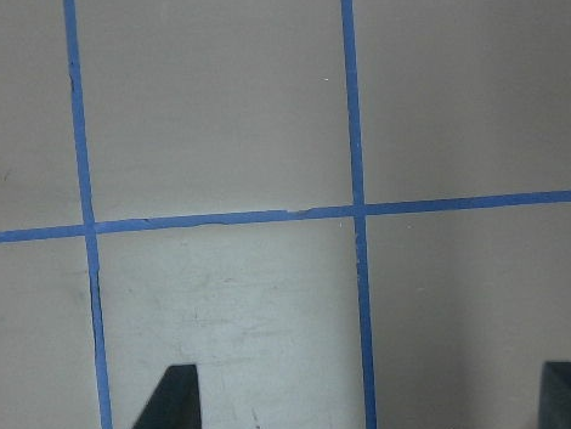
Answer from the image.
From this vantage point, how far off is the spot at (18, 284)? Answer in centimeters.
52.2
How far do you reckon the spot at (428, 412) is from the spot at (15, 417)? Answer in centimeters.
37.3
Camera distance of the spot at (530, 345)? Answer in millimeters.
488
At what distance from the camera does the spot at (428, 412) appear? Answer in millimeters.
496
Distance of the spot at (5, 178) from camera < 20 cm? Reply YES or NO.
NO
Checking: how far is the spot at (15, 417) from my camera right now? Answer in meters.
0.525
